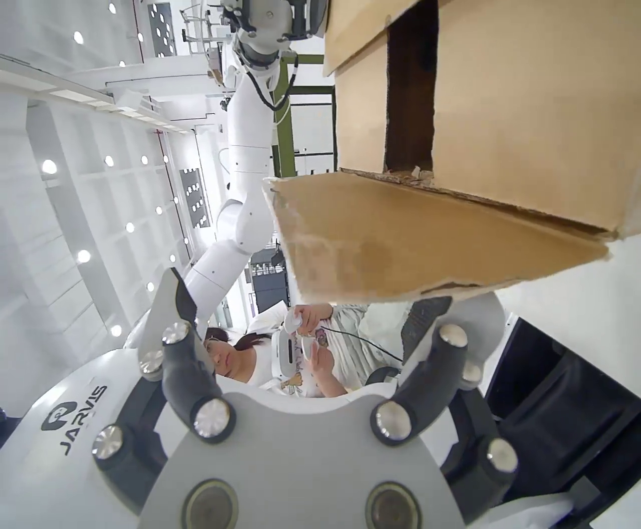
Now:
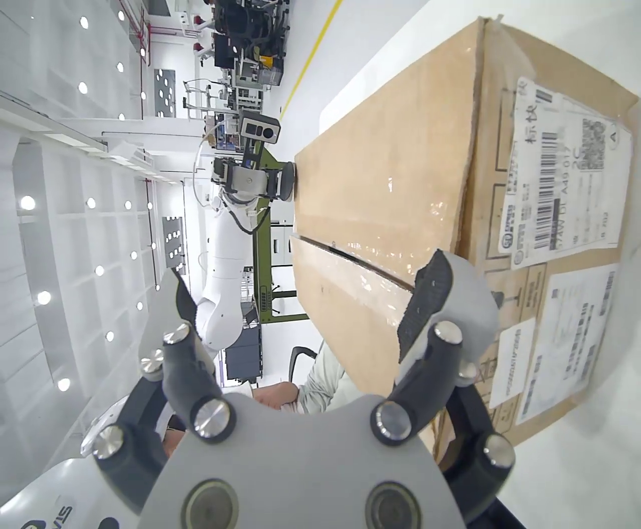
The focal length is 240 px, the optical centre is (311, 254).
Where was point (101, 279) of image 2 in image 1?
[133, 235]
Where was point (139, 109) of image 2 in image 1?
[139, 52]
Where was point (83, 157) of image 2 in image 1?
[92, 112]
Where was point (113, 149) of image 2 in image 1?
[119, 99]
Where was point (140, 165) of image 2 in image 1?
[149, 115]
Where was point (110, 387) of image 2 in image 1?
hidden
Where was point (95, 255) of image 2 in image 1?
[123, 212]
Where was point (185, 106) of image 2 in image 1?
[185, 39]
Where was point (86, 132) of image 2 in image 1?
[90, 85]
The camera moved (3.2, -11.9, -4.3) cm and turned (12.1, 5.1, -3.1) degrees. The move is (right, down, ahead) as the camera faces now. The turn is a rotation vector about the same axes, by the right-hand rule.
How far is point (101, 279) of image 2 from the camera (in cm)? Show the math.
Match in image 1: (133, 235)
Lens distortion: too large to triangulate
Estimated depth ≈ 498.4 cm
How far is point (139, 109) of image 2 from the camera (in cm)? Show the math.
Match in image 1: (139, 52)
Lens distortion: too large to triangulate
Estimated depth ≈ 549.2 cm
